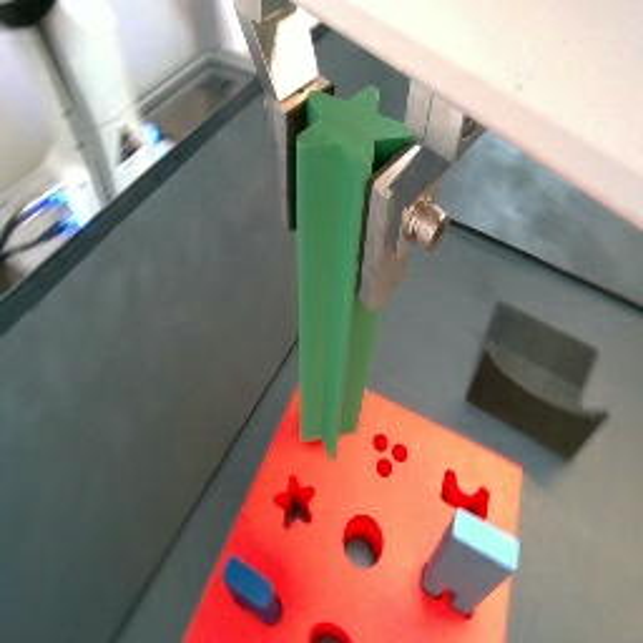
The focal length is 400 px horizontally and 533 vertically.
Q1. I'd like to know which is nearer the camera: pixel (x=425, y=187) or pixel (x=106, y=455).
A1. Pixel (x=425, y=187)

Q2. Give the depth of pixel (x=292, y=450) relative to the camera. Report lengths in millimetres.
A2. 387 millimetres

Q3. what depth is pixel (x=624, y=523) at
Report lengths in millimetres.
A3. 396 millimetres

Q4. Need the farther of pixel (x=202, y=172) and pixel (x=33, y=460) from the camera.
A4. Pixel (x=202, y=172)

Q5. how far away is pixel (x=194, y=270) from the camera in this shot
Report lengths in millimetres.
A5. 429 millimetres

